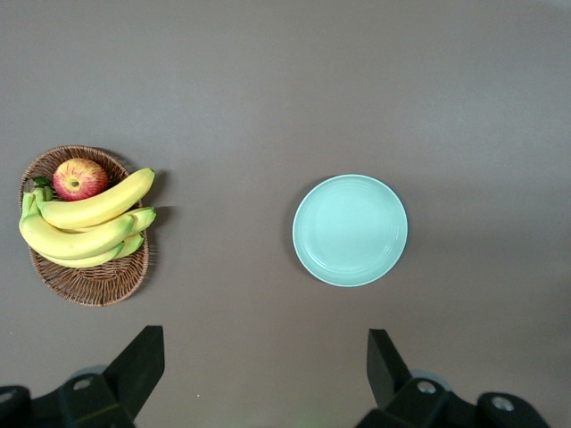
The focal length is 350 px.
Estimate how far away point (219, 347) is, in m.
0.66
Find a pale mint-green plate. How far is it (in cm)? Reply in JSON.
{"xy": [350, 222], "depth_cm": 61.2}
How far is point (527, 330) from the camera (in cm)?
65.8
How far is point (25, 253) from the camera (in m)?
0.62
